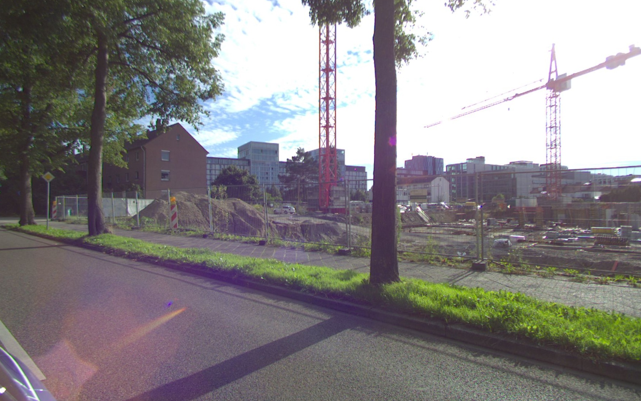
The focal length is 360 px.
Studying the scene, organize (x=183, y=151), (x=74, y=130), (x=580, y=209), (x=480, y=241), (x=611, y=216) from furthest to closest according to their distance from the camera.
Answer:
(x=580, y=209) → (x=611, y=216) → (x=183, y=151) → (x=74, y=130) → (x=480, y=241)

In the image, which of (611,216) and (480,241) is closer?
(480,241)

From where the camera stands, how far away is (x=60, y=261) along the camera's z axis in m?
9.25

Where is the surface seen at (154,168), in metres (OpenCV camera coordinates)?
(-22.82, -4.25, 49.19)

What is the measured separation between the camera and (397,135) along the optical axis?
550cm

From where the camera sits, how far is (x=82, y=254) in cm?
1078

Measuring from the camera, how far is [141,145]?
48211mm

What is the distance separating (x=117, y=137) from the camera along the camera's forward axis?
25990 mm

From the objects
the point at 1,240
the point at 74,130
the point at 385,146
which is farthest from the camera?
the point at 74,130

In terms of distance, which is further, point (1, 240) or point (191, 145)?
point (191, 145)

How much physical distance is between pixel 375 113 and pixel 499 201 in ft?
12.3

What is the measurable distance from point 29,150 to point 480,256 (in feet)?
78.3

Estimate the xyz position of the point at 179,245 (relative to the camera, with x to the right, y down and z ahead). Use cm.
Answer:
(-472, 147, 1204)

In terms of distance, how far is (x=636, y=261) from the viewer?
76.0 feet

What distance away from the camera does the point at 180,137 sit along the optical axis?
52211mm

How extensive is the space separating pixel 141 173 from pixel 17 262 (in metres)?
43.4

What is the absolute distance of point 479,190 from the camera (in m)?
7.76

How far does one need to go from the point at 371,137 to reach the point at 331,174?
5251cm

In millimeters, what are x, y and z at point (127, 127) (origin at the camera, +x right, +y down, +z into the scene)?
(-13994, -5118, 25871)

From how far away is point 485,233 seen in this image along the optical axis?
7.80m

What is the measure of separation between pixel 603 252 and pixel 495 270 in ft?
27.4

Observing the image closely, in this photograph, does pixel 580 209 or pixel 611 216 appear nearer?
pixel 611 216

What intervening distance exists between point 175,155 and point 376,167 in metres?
51.1
